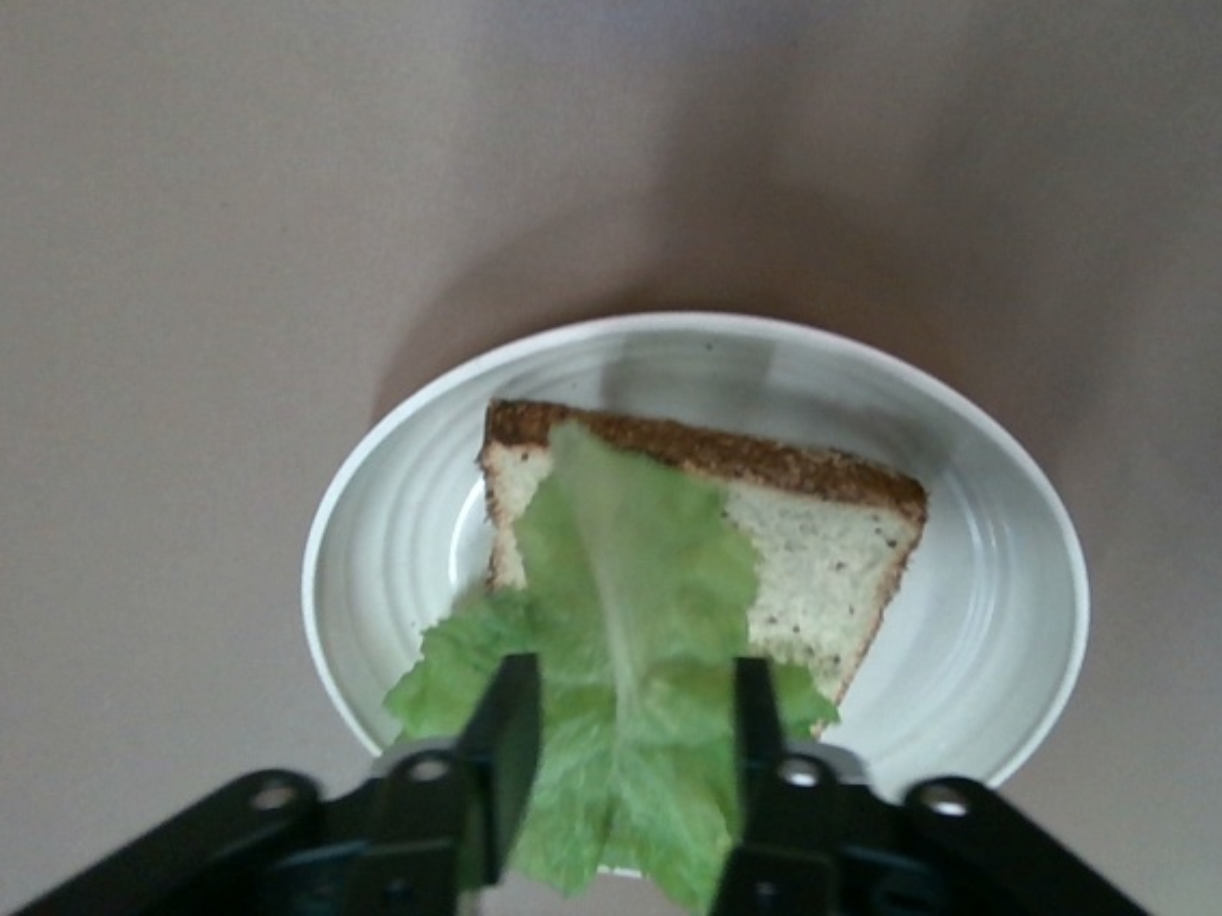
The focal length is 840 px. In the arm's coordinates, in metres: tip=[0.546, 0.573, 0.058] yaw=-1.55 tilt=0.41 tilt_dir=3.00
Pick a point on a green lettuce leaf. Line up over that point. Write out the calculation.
Green lettuce leaf: pixel (634, 602)
Where the gripper would land: (640, 706)
Offset right in the image ≈ -0.001 m
Offset up in the image ≈ 0.021 m
Image right, in the arm's axes = (cos(yaw), sin(yaw)) = (cos(-1.55), sin(-1.55)) = (0.021, -1.000)
Image up, in the arm's axes = (-sin(yaw), cos(yaw)) = (1.000, 0.021)
Move = offset right × image right + offset up × image up = -0.001 × (0.021, -1.000) + 0.021 × (1.000, 0.021) = (0.021, 0.001) m
Target = tip + move = (0.546, 0.573) + (0.021, 0.001) = (0.567, 0.574) m
Distance to move = √(0.021² + 0.001²) = 0.021 m
Lined up already (within 0.02 m)? 0.021 ≥ 0.02, so no
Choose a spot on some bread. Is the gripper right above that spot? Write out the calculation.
Bread: pixel (830, 518)
Where the gripper would land: (640, 706)
Offset right in the image ≈ 0.041 m
Offset up in the image ≈ 0.009 m
Image right, in the arm's axes = (cos(yaw), sin(yaw)) = (cos(-1.55), sin(-1.55)) = (0.021, -1.000)
Image up, in the arm's axes = (-sin(yaw), cos(yaw)) = (1.000, 0.021)
Move = offset right × image right + offset up × image up = 0.041 × (0.021, -1.000) + 0.009 × (1.000, 0.021) = (0.010, -0.041) m
Target = tip + move = (0.546, 0.573) + (0.010, -0.041) = (0.556, 0.532) m
Distance to move = √(0.010² + (-0.041)²) = 0.042 m
Lined up (within 0.02 m)? 0.042 ≥ 0.02, so no
